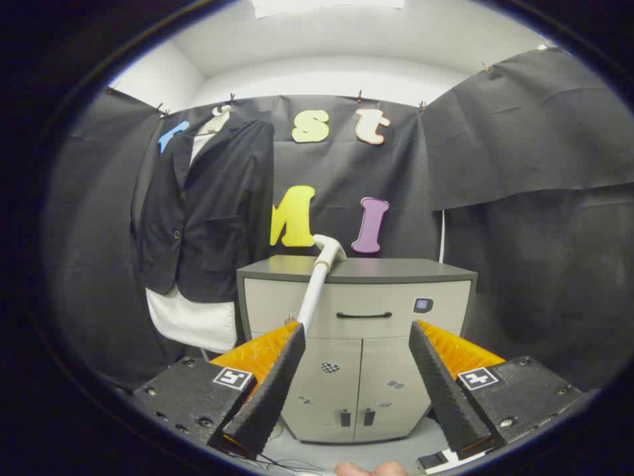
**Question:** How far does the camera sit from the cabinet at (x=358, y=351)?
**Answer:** about 41.5cm

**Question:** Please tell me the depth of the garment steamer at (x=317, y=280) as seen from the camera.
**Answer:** about 38.8cm

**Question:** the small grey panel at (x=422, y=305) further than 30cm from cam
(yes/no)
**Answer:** yes

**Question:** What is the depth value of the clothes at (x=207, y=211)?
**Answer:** about 51.8cm

